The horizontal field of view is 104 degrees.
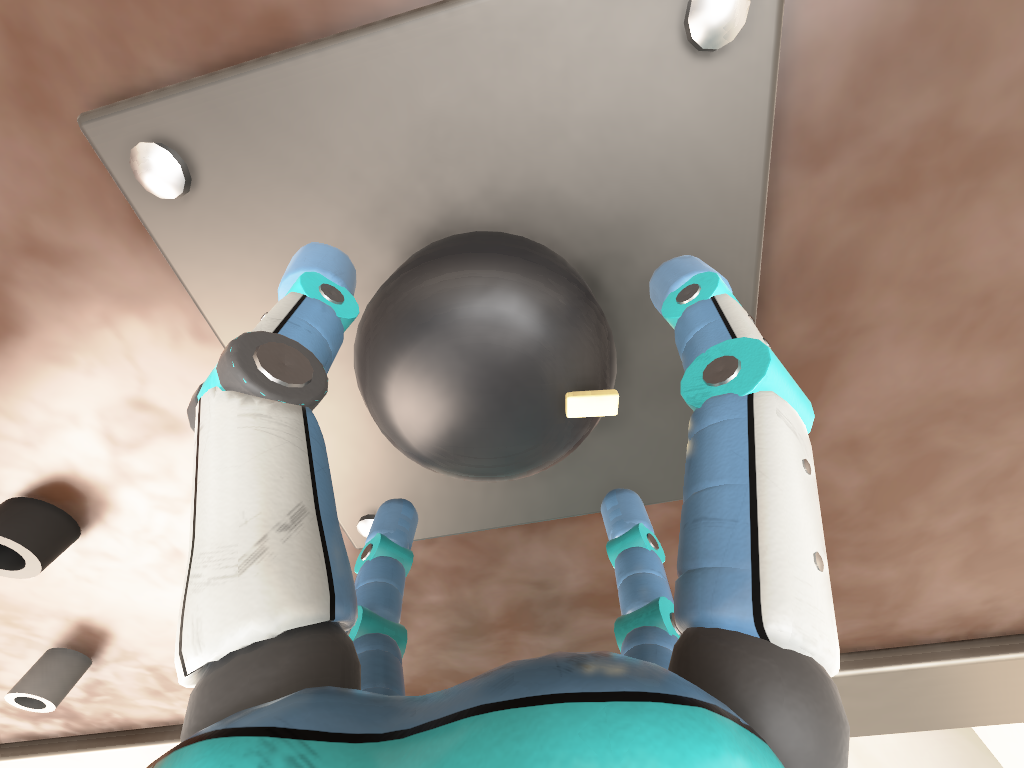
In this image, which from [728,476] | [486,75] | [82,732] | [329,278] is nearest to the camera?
[728,476]

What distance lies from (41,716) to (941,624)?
722 mm

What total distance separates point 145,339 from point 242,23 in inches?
4.90

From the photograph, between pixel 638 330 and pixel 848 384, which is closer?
pixel 638 330

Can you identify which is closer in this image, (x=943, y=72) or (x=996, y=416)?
(x=943, y=72)

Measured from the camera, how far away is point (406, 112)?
4.72 inches

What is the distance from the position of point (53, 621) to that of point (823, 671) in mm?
437

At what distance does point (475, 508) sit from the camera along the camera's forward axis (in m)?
0.206

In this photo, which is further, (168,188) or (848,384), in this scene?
(848,384)

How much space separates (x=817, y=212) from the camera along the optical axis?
5.57 inches

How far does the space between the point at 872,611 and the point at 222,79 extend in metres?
0.432

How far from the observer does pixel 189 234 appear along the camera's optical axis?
0.451 feet

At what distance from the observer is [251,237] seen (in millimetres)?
138

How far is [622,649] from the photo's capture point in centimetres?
10.0

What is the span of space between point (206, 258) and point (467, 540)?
0.182 meters

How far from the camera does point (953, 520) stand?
8.76 inches

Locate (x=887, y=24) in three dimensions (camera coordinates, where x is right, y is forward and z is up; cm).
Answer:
(10.9, 11.6, 10.4)

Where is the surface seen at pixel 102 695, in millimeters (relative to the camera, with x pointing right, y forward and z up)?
(-337, 329, -256)

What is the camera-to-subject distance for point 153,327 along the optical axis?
16.3cm

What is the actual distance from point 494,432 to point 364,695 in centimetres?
9.5

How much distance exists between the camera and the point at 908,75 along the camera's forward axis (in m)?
0.122

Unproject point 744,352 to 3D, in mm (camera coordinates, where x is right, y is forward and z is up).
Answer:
(37, 63, 5)

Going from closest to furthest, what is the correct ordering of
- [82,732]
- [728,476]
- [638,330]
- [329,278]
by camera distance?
[728,476] → [329,278] → [638,330] → [82,732]
